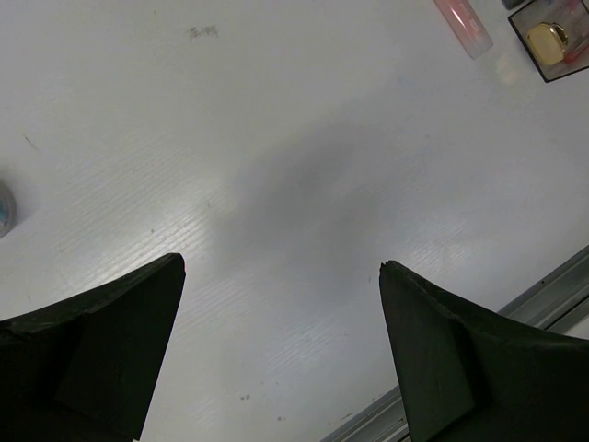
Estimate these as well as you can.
In the real scene, the surface at x=536, y=28 and the surface at x=570, y=286 are separated by 0.27 m, point to point.
From the lens, the surface at x=536, y=28 is about 0.33 m away.
The estimated depth of the surface at x=485, y=169 from the camera is 0.36 m.
